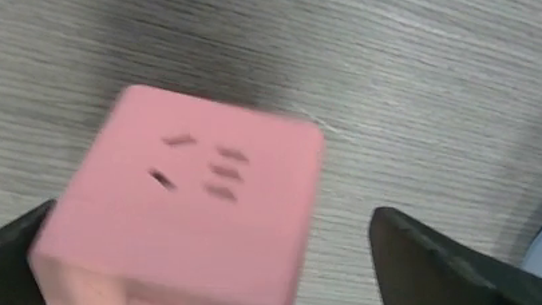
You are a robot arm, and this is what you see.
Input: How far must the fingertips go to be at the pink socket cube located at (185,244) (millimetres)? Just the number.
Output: 38
